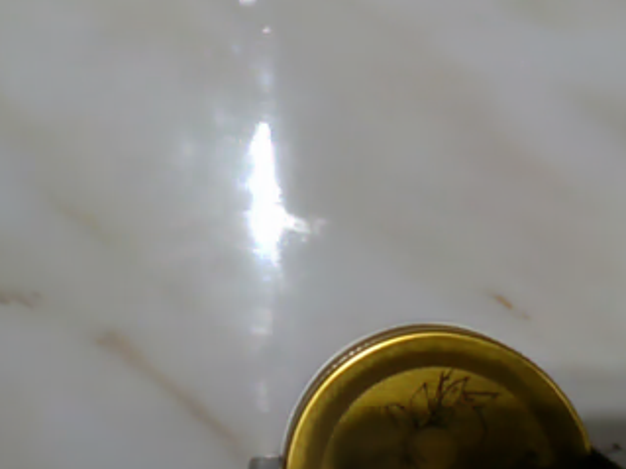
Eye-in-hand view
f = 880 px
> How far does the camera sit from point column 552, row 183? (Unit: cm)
Roughly 27.0 centimeters from the viewpoint.
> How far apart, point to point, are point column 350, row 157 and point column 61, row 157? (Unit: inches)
It comes to 3.5 inches.
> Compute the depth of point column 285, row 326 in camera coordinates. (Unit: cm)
Point column 285, row 326 sits about 26.6 centimeters away.
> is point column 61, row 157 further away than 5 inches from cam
yes
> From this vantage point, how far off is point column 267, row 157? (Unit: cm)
Point column 267, row 157 sits about 26.9 centimeters away.
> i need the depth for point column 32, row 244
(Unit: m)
0.267 meters from the camera.
